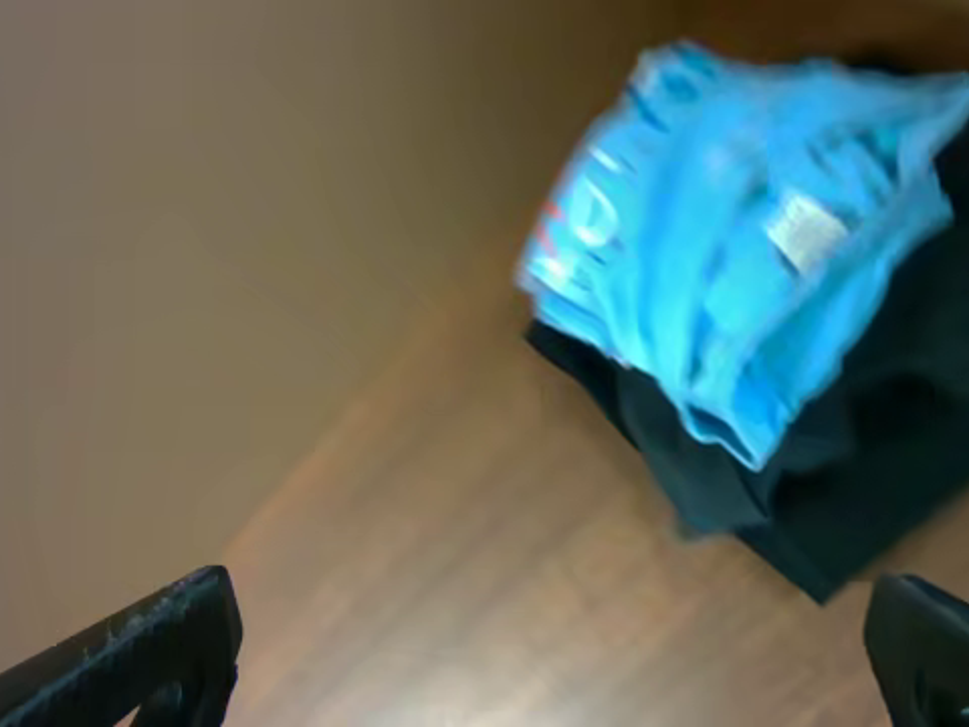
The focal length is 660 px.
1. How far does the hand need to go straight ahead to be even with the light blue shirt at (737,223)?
It's 254 mm.
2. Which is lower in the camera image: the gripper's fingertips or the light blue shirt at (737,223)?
The gripper's fingertips are lower in the camera image.
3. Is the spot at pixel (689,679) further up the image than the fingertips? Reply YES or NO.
NO.
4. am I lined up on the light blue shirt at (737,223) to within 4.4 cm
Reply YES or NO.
NO.
